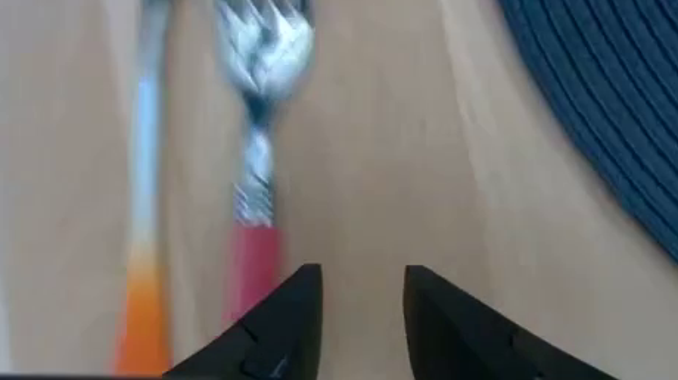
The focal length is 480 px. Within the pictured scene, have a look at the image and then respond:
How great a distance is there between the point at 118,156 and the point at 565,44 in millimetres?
125

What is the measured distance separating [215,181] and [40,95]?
61 millimetres

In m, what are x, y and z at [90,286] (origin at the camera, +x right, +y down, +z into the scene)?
(-0.073, 0.028, 0.136)

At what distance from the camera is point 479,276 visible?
4.97 inches

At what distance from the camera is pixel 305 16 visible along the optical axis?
0.133 meters

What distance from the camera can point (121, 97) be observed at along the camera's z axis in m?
0.137

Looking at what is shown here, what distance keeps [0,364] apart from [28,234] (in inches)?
1.59

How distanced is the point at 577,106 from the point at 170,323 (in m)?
0.124

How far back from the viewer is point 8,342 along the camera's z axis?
0.450 ft

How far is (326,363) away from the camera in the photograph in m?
0.129

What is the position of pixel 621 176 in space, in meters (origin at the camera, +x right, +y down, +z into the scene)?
(0.072, -0.003, 0.124)

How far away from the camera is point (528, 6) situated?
0.127 metres

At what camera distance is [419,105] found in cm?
12.9

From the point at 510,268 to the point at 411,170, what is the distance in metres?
0.036

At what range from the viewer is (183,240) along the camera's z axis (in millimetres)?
133

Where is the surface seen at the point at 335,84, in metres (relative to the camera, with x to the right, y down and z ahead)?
(-0.001, -0.029, 0.132)

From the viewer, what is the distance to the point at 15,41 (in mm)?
141

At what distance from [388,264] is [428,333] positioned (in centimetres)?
4.4
